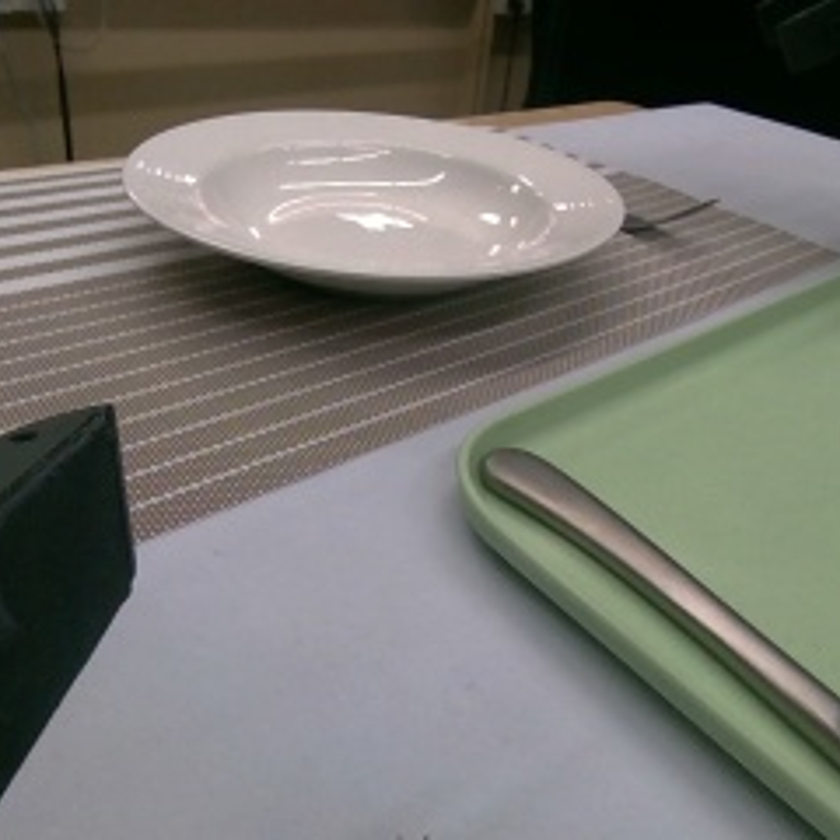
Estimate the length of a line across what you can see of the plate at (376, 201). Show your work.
Actual size ≈ 20.0 cm
Edges: (138, 203), (621, 203)
Apparent size = 621 - 138 = 483 px
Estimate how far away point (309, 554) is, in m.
0.192
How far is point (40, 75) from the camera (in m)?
1.308
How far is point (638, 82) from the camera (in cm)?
148.9
